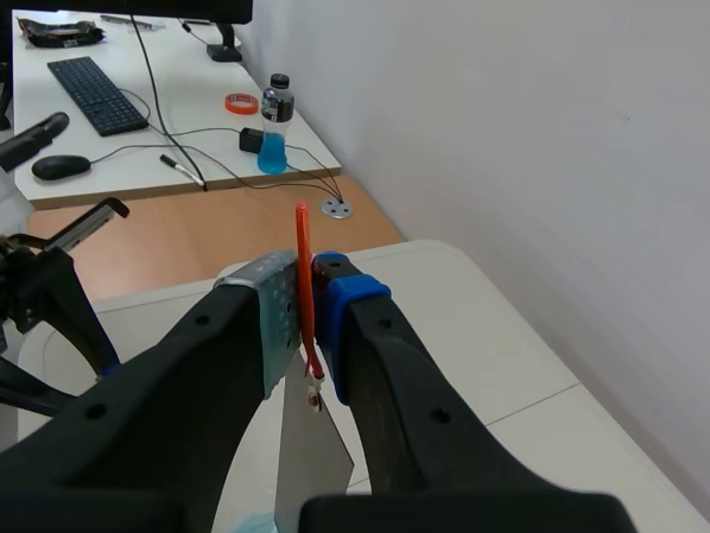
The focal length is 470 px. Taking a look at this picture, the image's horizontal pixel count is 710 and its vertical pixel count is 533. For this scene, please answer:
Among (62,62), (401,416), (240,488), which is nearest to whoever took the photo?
(401,416)

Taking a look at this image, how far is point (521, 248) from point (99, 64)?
4.153ft

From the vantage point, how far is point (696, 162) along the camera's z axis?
51.1 cm

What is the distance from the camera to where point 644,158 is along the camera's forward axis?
0.558 metres

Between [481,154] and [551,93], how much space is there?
159mm

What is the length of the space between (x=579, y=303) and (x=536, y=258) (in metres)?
0.096

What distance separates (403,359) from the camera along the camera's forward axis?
0.257ft

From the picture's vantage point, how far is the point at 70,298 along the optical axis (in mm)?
230

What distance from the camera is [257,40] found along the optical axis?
1535mm

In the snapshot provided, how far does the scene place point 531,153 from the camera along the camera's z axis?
696 mm

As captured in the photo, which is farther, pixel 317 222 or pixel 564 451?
pixel 317 222

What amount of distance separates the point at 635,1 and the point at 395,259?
416 millimetres

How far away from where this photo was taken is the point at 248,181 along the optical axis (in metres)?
1.058

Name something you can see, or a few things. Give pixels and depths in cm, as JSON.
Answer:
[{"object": "small bottle", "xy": [276, 138], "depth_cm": 105.0}, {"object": "thin orange handle", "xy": [304, 287], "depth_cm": 12.2}, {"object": "keyboard", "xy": [97, 93], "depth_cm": 115.8}]

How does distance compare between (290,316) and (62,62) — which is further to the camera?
(62,62)

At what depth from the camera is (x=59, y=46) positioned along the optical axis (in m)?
1.328

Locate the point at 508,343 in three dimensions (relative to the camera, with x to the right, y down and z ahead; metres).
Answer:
(0.184, 0.093, 0.558)

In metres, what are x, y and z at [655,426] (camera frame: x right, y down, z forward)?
(0.395, 0.210, 0.607)
